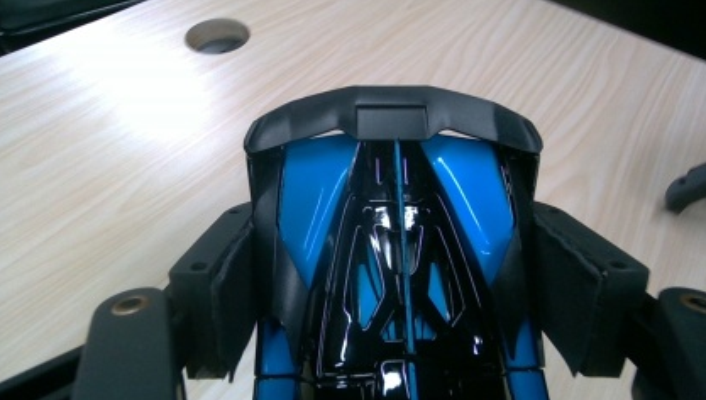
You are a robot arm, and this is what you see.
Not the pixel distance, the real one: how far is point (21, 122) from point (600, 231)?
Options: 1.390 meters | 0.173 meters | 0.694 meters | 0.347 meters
0.347 meters
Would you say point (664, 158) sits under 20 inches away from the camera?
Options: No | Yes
Yes
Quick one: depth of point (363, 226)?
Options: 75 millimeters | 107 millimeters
75 millimeters
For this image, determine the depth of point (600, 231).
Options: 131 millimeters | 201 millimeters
201 millimeters
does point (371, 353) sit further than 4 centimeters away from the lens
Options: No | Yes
Yes
